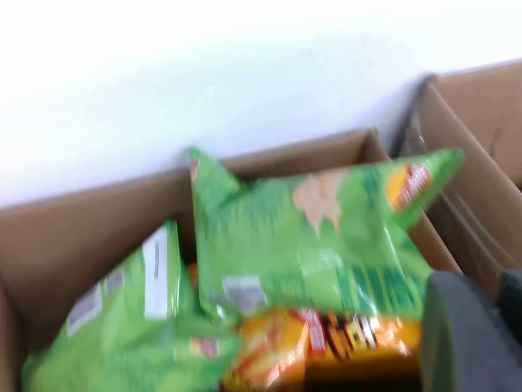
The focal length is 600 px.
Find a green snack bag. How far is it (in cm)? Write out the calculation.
Position in the image: (320, 240)
Endpoints: (326, 171), (326, 310)
Apparent span = 310 - 171 = 139 px
Physical span ≈ 8.6 cm
Depth = focal length · physical span / apparent span = 600 · 8.6 / 139 = 37.1 cm
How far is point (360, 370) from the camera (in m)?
0.432
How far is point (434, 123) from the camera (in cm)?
47.1
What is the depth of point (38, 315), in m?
0.504
